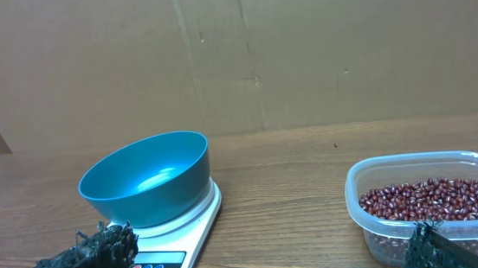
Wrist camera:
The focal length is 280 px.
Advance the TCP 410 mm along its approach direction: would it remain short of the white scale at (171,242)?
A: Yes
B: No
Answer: B
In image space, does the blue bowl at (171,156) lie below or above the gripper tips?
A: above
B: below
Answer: A
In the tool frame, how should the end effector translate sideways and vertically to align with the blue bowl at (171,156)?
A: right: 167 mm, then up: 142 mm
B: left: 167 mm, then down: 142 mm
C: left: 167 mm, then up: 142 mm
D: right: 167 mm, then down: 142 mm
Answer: B
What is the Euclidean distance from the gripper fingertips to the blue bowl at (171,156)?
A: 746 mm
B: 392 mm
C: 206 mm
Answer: B
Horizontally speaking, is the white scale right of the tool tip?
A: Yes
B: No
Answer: B
